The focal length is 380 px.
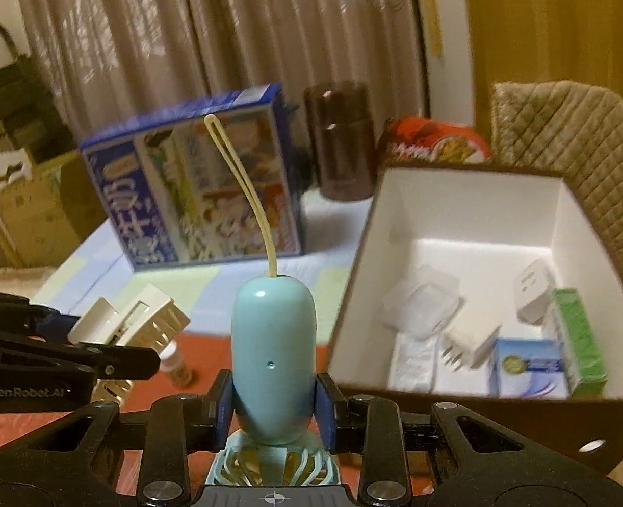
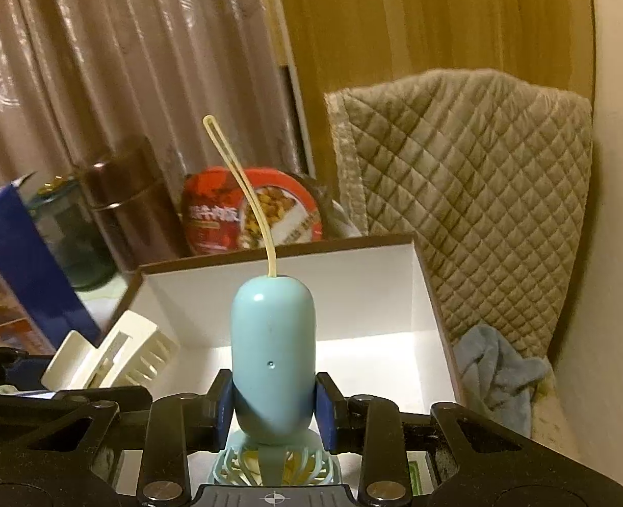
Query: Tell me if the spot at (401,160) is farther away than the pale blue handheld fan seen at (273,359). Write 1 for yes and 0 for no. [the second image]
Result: 1
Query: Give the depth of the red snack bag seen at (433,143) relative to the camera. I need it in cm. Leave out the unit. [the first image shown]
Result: 58.0
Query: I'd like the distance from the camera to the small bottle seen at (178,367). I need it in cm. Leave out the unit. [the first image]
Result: 35.7
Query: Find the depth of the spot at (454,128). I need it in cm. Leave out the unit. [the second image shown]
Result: 45.5
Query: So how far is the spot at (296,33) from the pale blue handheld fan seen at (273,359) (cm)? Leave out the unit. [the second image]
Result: 44.3
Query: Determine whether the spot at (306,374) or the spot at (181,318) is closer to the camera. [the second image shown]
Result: spot at (306,374)
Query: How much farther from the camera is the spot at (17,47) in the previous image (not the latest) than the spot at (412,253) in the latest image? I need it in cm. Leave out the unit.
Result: 110.3
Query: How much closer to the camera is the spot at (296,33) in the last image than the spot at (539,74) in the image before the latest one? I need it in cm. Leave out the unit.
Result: 12.0
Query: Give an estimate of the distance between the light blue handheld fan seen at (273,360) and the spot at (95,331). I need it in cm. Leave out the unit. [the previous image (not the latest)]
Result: 13.7
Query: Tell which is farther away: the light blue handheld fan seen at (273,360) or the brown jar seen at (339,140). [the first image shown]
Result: brown jar
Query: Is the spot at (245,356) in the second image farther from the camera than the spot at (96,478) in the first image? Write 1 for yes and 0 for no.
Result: 1
